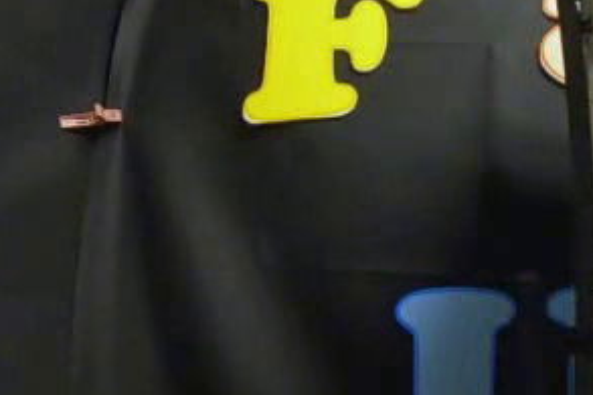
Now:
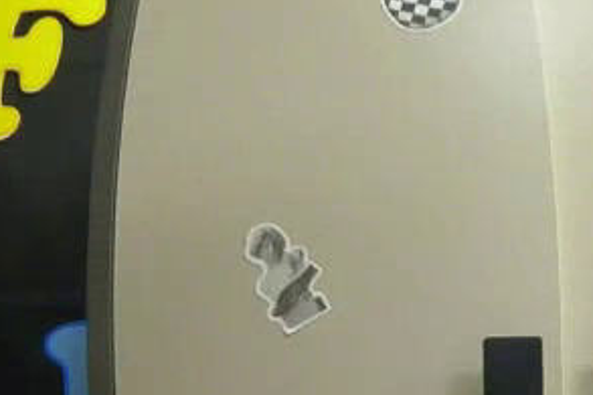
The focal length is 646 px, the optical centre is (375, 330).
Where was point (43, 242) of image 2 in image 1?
[393, 215]
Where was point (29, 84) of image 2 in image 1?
[361, 63]
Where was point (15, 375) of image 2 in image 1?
[364, 343]
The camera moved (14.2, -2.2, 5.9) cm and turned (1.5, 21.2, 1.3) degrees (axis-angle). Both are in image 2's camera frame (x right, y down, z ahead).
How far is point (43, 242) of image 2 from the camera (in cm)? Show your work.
Match in image 1: (393, 215)
Lens distortion: too large to triangulate
Estimated depth: about 77.6 cm
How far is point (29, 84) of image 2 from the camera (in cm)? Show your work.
Match in image 1: (361, 63)
Lens distortion: too large to triangulate
Estimated depth: about 76.8 cm
